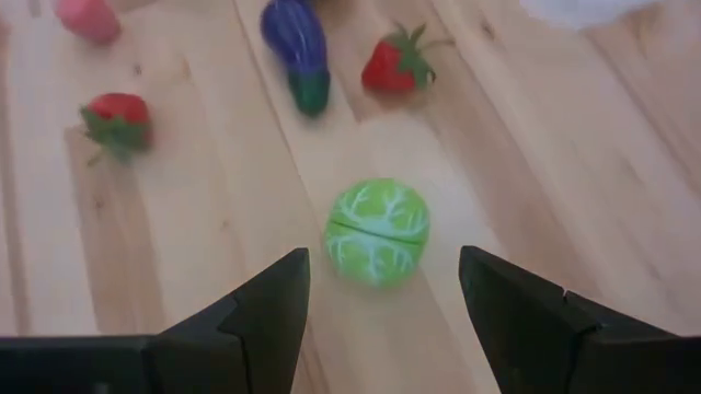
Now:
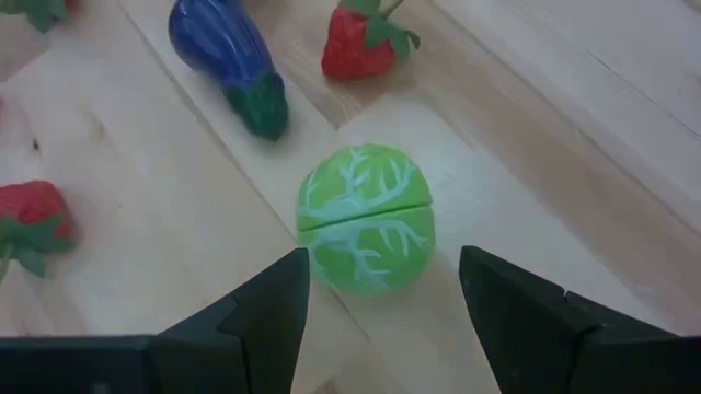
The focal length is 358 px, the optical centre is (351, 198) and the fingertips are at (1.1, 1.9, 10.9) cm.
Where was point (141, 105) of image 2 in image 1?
[222, 62]
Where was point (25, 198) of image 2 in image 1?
[126, 105]
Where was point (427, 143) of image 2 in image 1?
[421, 158]
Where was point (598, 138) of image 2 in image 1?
[541, 180]
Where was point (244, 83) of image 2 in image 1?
[303, 70]
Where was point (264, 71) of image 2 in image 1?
[320, 66]
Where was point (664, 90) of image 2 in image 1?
[598, 161]
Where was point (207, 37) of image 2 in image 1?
[287, 29]
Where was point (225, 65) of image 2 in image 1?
[293, 52]
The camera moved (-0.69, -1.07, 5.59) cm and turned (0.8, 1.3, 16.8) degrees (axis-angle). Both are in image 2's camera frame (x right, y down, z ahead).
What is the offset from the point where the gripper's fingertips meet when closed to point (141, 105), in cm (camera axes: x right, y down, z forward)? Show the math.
Same point in image 1: (222, 62)
Lens distortion: small
Without the rotation = (222, 62) rotated by (-0.8, -1.3, -16.8) degrees = (180, 111)
Shift in x = 180 − 141 = 39 px
Pixels from centre = 180 − 351 = -171 px
Depth = (focal length × move right − pixels from centre × move ahead) / shift = (358 × (-0.69) − (-171) × 5.59) / 39 = (-247.02 − (-955.89)) / 39 = 708.87 / 39 = 18.2 cm
Right of the camera = (x − centre x) × depth / focal length = (141 − 351) × 18.2 / 358 = -10.7 cm
Down from the camera = (y − centre y) × depth / focal length = (105 − 198) × 18.2 / 358 = -4.7 cm
From the fingertips = (right, down, depth) − fingertips = (-10.7, -4.7, 18.2) − (1.1, 1.9, 10.9) = (-11.8, -6.6, 7.3) cm
Would closing now pinch that exact spot? no
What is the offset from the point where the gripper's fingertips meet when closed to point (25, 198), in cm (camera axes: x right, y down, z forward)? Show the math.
Same point in image 1: (126, 105)
Lens distortion: small
Without the rotation = (126, 105) rotated by (-0.8, -1.3, -16.8) degrees = (98, 180)
Shift in x = 98 − 25 = 73 px
Pixels from centre = 98 − 351 = -253 px
Depth = (focal length × move right − pixels from centre × move ahead) / shift = (358 × (-0.69) − (-253) × 5.59) / 73 = (-247.02 − (-1414.27)) / 73 = 1167.25 / 73 = 16.0 cm
Right of the camera ≈ -14.8 cm
Down from the camera ≈ 0.0 cm
From the fingertips = (right, down, depth) − fingertips = (-14.8, 0.0, 16.0) − (1.1, 1.9, 10.9) = (-15.9, -1.9, 5.1) cm
Would closing now pinch that exact spot? no
